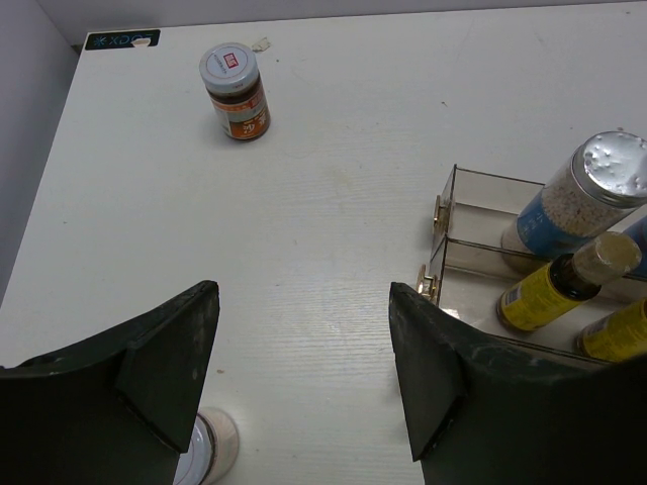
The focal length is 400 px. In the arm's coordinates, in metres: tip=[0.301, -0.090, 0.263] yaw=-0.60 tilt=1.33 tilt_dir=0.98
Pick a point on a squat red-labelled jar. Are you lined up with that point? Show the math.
Squat red-labelled jar: pixel (229, 73)
Where the gripper would land if lowered vertically: (317, 379)
Error right in the image ≈ -0.091 m
Error up in the image ≈ 0.291 m
Image right, in the arm's axes = (cos(yaw), sin(yaw)) = (cos(-0.60), sin(-0.60)) = (0.825, -0.565)
Image up, in the arm's axes = (-sin(yaw), cos(yaw)) = (0.565, 0.825)
Move = error right · image right + error up · image up = -0.091 · (0.825, -0.565) + 0.291 · (0.565, 0.825) = (0.089, 0.291) m
Target = tip + move = (0.301, -0.090) + (0.089, 0.291) = (0.390, 0.201) m
Length of the move = √(0.089² + 0.291²) = 0.304 m
Lined up (within 0.02 m)? 0.304 ≥ 0.02, so no
